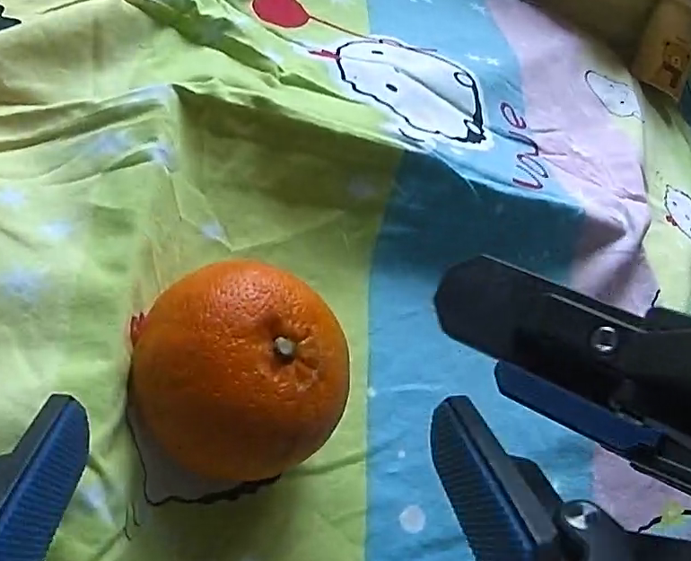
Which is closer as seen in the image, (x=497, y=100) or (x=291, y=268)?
(x=291, y=268)

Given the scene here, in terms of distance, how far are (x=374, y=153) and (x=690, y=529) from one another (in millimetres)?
241

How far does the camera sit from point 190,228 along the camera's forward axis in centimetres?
18.7

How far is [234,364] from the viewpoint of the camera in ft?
0.432

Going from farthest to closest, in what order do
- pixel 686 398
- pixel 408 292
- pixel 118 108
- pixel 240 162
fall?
pixel 408 292 > pixel 240 162 > pixel 118 108 > pixel 686 398

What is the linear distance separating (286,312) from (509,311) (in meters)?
0.061

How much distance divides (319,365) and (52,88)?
0.153 metres

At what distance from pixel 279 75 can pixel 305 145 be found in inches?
2.15

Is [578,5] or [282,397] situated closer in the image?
[282,397]

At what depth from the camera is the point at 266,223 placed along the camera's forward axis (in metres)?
0.209

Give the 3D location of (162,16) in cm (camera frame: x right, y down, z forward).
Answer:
(-8.2, -12.3, 22.4)

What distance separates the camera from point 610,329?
9.0 cm

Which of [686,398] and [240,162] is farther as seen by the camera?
[240,162]

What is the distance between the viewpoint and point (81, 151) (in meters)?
0.174

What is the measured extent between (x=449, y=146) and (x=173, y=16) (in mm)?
144

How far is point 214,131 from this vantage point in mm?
199

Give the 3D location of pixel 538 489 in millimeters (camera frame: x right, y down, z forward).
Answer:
(35, 36, 88)

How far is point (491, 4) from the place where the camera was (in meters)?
0.429

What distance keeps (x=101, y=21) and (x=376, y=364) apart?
0.612 ft

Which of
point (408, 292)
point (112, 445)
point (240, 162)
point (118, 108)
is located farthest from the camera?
point (408, 292)

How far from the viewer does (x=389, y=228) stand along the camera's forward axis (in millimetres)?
236

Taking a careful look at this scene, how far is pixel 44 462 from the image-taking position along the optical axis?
0.288 ft

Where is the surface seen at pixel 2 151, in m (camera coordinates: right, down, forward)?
(-0.126, -0.048, 0.171)
